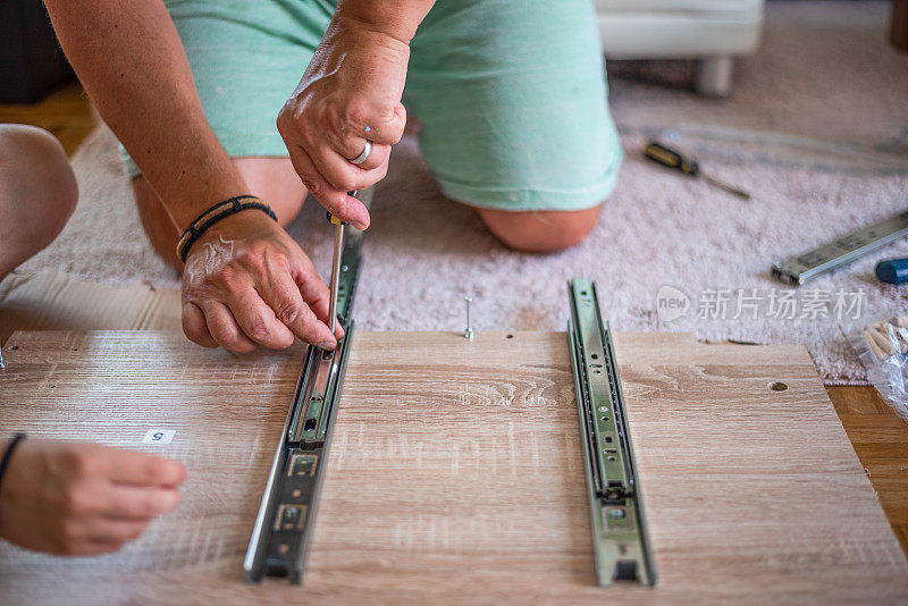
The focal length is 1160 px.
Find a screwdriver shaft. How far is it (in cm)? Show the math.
Position in the image: (336, 269)
Endpoints: (331, 333), (350, 192)
Span in pixels = √((350 − 331)² + (333 − 192)²) = 142 px
Real span ≈ 9.7 cm
Distance from the camera = focal length × real span ÷ span in pixels = 1160 × 9.7 ÷ 142 = 79.2 cm
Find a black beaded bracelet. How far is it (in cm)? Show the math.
Position in the image: (216, 218)
Endpoints: (177, 243), (259, 199)
Span in pixels = √((259 − 177)² + (243 − 199)²) = 93 px
Real span ≈ 6.7 cm
Distance from the camera = focal length × real span ÷ span in pixels = 1160 × 6.7 ÷ 93 = 83.6 cm
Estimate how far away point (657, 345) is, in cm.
80.1
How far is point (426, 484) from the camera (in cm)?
70.3
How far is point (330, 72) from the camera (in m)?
0.744
